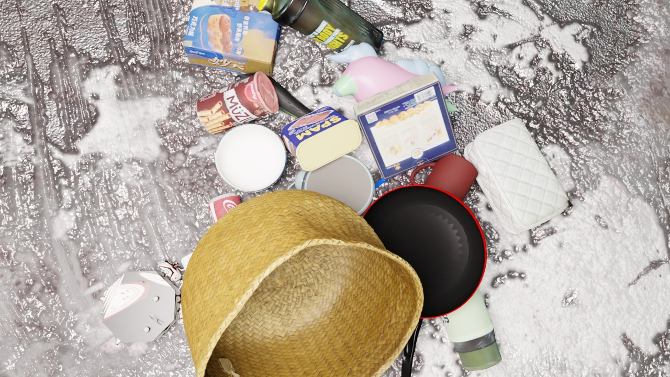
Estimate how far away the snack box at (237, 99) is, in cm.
81.3
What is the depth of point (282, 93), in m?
0.838
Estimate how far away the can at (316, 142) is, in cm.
82.6
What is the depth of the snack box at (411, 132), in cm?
81.3
